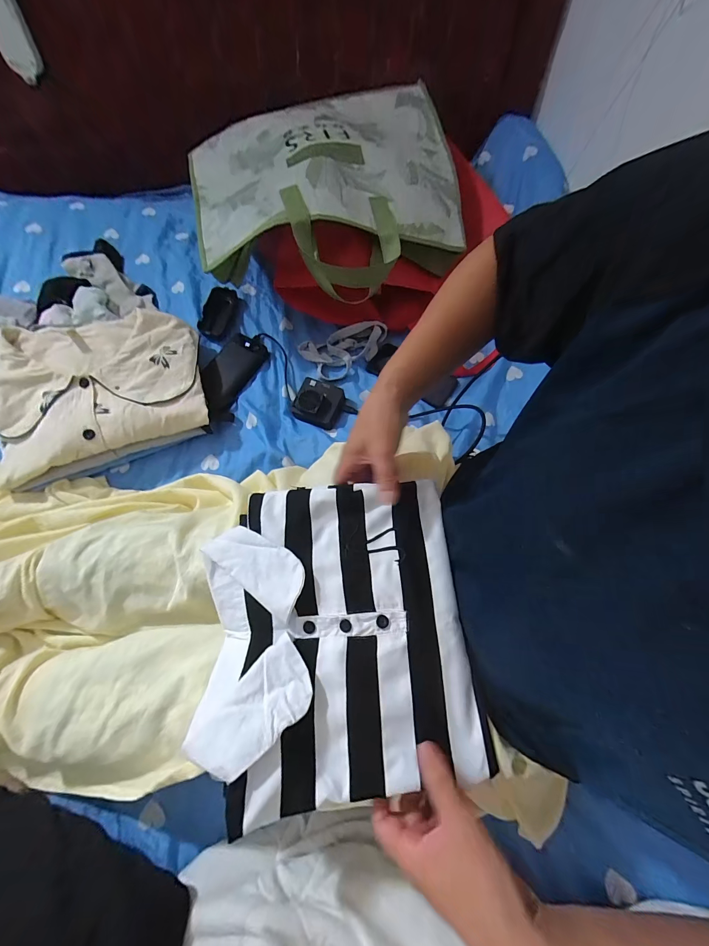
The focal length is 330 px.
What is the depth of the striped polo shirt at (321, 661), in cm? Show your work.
Endpoints: (283, 490), (352, 804)
True size ≈ 32.2 cm
Apparent size = sqrt((352 - 283)^2 + (804 - 490)^2) = 321 px
Distance = focal length * true size / apparent size = 330 * 32.2 / 321 = 33.1 cm
